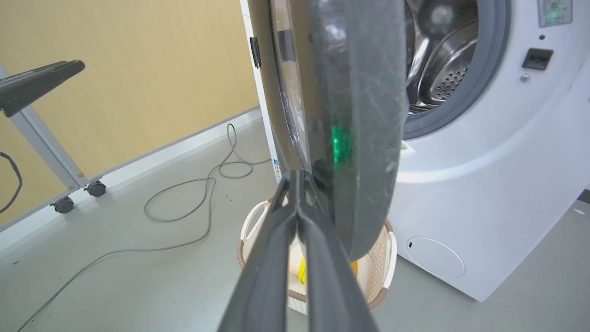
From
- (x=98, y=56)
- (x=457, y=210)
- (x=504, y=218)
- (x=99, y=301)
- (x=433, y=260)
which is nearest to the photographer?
(x=504, y=218)

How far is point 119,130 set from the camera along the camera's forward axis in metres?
0.893

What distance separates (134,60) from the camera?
32.70 inches

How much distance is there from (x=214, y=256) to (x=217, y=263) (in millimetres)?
29

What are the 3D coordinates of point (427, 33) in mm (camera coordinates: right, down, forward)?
(364, -359, 605)

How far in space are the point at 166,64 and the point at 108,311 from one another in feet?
2.807

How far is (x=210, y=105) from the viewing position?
3.639ft

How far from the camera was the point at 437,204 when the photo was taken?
1.320 feet

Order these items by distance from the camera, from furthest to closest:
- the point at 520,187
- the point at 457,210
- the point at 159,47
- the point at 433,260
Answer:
the point at 159,47 > the point at 433,260 > the point at 457,210 > the point at 520,187

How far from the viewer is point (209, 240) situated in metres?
0.686

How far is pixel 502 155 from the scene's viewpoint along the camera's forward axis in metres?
0.296

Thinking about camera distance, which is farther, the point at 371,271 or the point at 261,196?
the point at 261,196

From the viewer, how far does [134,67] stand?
33.04 inches

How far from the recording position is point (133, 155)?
966 millimetres

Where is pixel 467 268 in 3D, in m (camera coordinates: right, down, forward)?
(0.337, 0.202, 0.426)

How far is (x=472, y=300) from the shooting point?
472mm

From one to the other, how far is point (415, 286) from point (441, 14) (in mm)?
679

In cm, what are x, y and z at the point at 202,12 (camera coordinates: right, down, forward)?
(-37.3, -62.3, 90.9)

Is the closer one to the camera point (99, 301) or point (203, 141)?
point (99, 301)

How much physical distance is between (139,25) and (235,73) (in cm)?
43.3

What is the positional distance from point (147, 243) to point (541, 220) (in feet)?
3.009

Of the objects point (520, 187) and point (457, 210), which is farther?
point (457, 210)

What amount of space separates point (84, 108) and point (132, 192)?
35.8 cm
